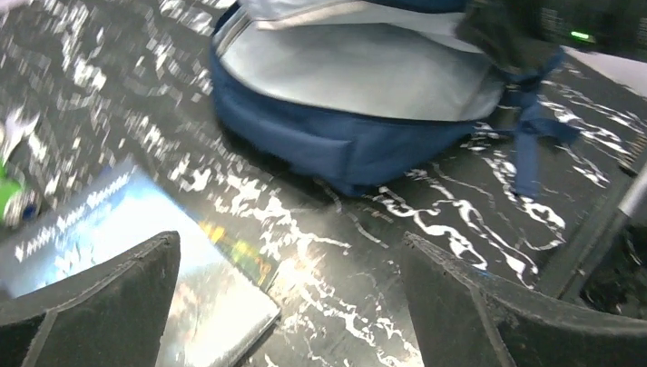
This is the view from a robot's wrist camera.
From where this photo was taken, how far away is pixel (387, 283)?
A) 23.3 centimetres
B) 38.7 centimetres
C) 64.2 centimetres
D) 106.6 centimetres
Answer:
B) 38.7 centimetres
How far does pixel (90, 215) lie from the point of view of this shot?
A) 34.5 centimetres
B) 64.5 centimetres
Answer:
A) 34.5 centimetres
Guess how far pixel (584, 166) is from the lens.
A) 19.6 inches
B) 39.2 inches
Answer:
A) 19.6 inches
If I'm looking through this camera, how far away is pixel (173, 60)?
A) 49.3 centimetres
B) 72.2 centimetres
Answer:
A) 49.3 centimetres
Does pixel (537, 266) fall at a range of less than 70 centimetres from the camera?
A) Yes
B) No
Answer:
A) Yes
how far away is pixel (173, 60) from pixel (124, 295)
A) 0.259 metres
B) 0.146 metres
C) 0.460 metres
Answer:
C) 0.460 metres
